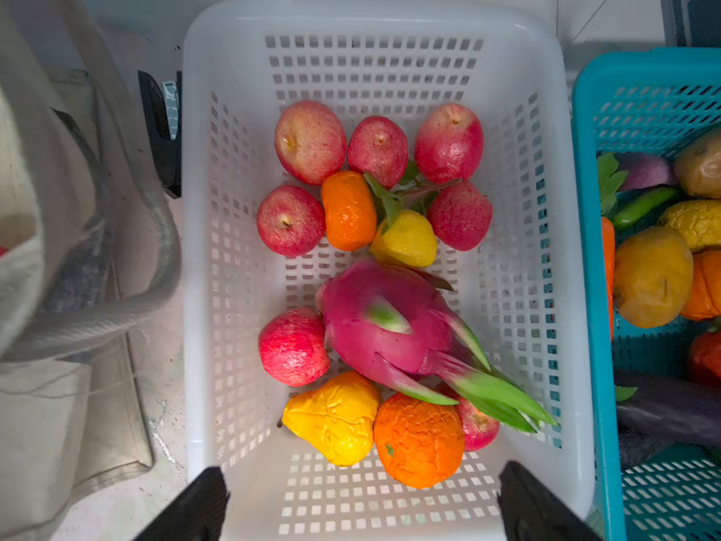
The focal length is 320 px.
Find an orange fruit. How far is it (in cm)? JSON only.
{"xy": [417, 440], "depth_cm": 21.9}
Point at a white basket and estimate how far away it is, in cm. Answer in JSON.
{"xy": [211, 247], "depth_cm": 21.4}
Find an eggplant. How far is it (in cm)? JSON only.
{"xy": [707, 414], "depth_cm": 25.3}
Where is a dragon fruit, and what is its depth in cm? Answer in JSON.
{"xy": [386, 321], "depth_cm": 20.8}
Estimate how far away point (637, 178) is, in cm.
30.6
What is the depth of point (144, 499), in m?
0.291
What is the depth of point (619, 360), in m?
0.327
